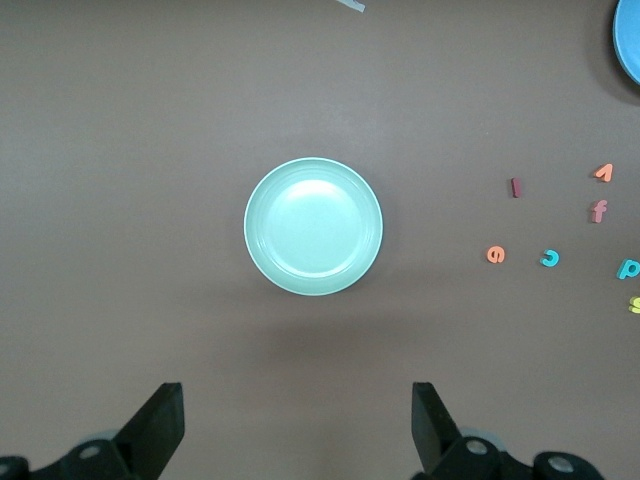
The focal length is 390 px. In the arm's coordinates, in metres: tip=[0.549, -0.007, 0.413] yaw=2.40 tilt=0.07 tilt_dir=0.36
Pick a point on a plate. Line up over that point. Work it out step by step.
Plate: at (312, 214)
Spot straight below the gripper: (325, 242)
Error right in the image: about -0.019 m
Error up in the image: about 0.043 m
Image right, in the arm's axes = (cos(yaw), sin(yaw)) = (cos(2.40), sin(2.40)) = (-0.737, 0.675)
Image up, in the arm's axes = (-sin(yaw), cos(yaw)) = (-0.675, -0.737)
Move = error right * image right + error up * image up = -0.019 * (-0.737, 0.675) + 0.043 * (-0.675, -0.737) = (-0.015, -0.045) m
Goal = tip + move = (0.549, -0.007) + (-0.015, -0.045) = (0.534, -0.052) m
Length of the move = sqrt((-0.015)^2 + (-0.045)^2) = 0.047 m
Lined up already (within 0.02 m)? 0.047 >= 0.02, so no
